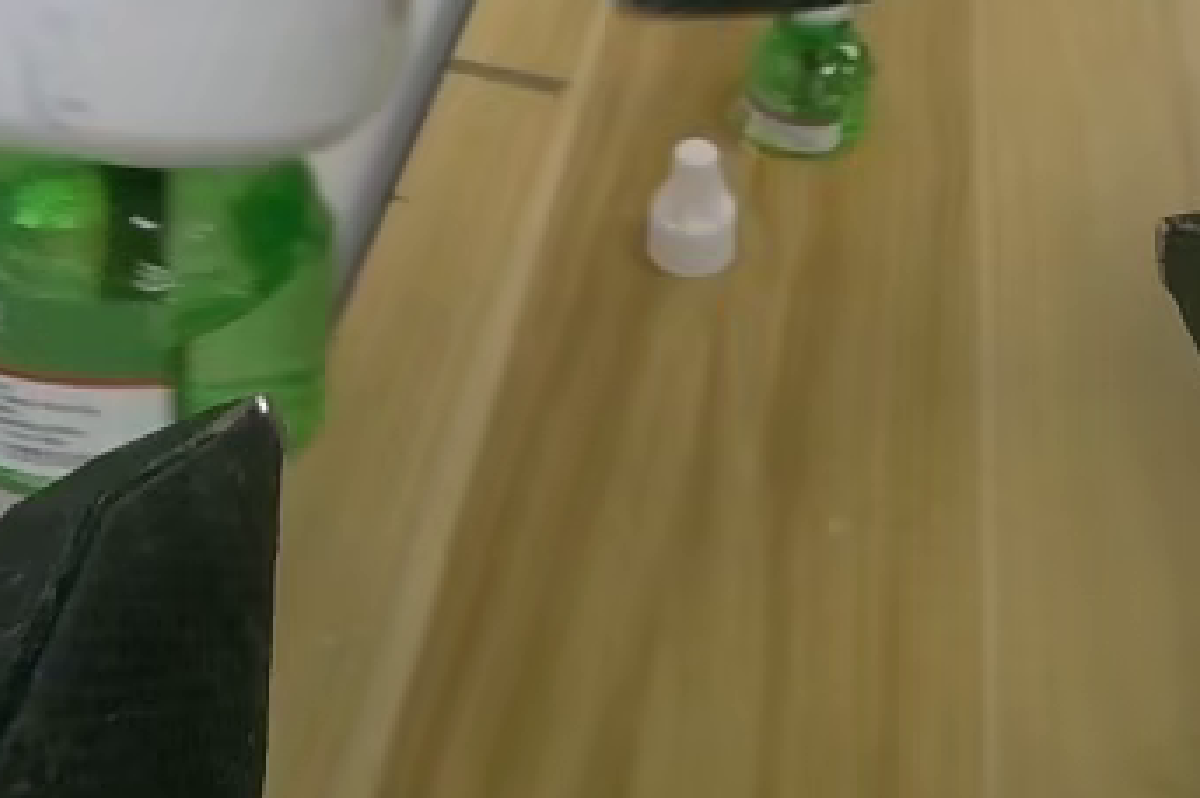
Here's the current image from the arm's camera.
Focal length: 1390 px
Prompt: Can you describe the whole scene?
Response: A wood-grain surface is seen from between the dark jaws of a gripper. A translucent green container with a white top and a printed label is at the left, and a smaller green bottle stands near the top. A small whitish, nozzle-shaped piece sits on the wood near the smaller bottle.

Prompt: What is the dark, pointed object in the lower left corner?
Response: A gripper jaw

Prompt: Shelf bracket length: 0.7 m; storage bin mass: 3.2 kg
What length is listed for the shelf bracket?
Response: The shelf bracket's listed length is 0.7 m.

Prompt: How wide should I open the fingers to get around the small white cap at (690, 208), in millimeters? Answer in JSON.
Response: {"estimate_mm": 26}

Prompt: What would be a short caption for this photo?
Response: Gripper view of a wooden tabletop

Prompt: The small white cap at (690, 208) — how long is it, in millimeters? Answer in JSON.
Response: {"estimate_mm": 42}

